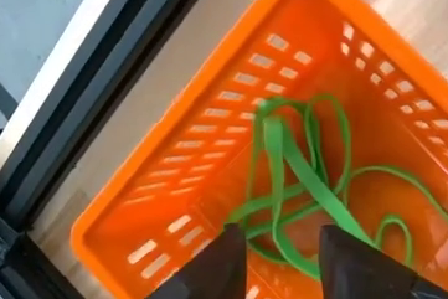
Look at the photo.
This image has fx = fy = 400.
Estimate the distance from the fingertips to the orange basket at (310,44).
I'd put it at 6.3 cm.
